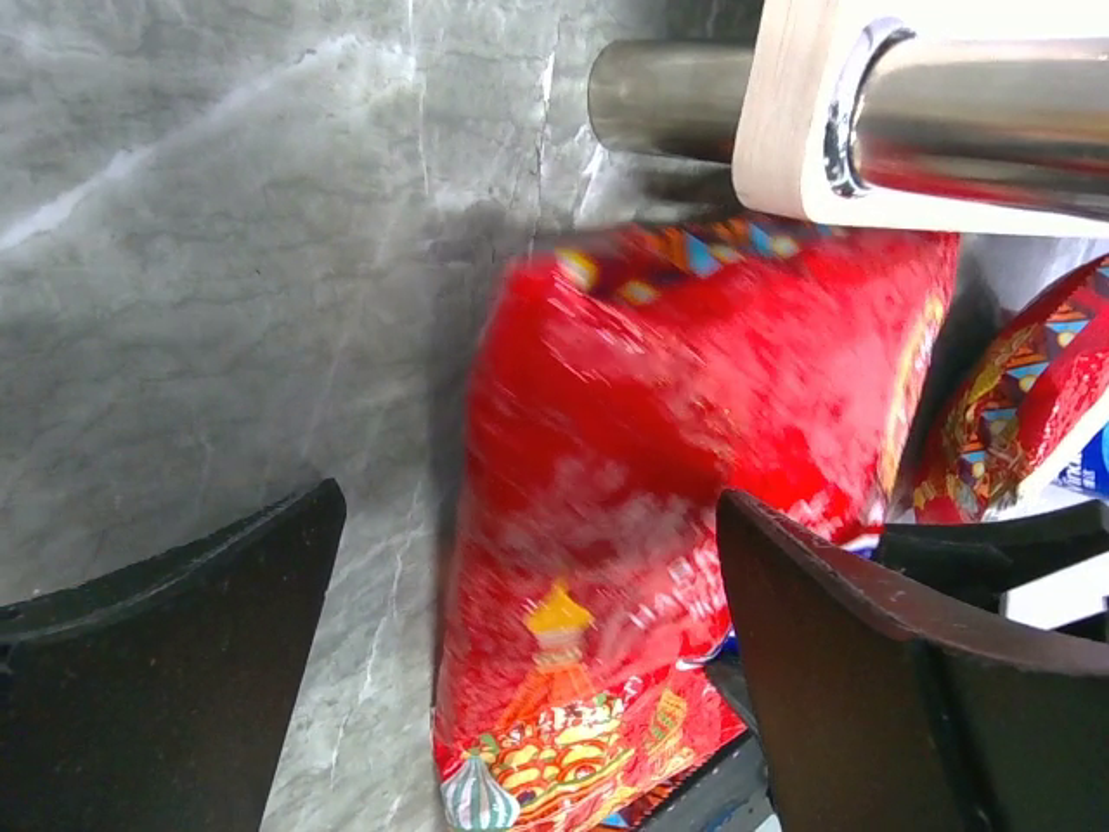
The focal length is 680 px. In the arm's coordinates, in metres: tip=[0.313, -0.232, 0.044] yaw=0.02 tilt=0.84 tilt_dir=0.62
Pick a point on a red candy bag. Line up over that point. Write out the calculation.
Red candy bag: at (1030, 406)
Going straight down, the gripper lands at: (525, 500)
Offset right in the picture ~ 0.285 m
Offset up in the picture ~ -0.052 m (as if seen from straight overhead; perspective puts the point's pixel above the landing spot)
Picture right, in the arm's axes = (cos(yaw), sin(yaw)) = (cos(0.02), sin(0.02)) = (1.000, 0.020)
Picture up, in the arm's axes = (-sin(yaw), cos(yaw)) = (-0.020, 1.000)
Move = offset right * picture right + offset up * picture up = 0.285 * (1.000, 0.020) + (-0.052) * (-0.020, 1.000) = (0.286, -0.046) m
Target = tip + move = (0.313, -0.232) + (0.286, -0.046) = (0.599, -0.278) m
Length of the move = sqrt(0.286**2 + (-0.046)**2) = 0.290 m
Lined up before the move (within 0.02 m)? 0.290 >= 0.02, so no
